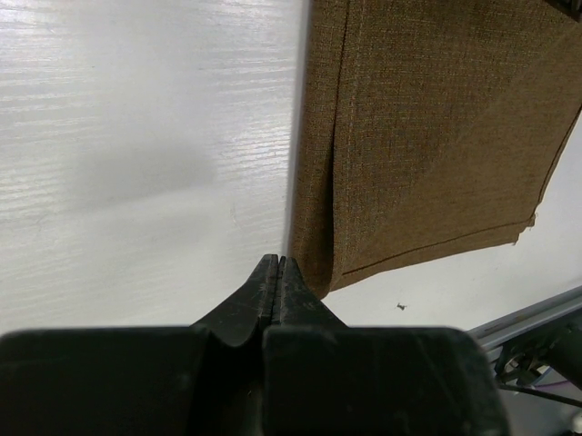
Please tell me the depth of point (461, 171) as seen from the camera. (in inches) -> 10.0 inches.
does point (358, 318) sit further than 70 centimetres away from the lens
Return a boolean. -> False
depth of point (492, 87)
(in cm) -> 22.8 centimetres.
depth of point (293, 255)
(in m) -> 0.220 metres.
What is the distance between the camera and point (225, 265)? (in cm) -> 21.2 centimetres.
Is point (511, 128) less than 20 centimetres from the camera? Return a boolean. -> False
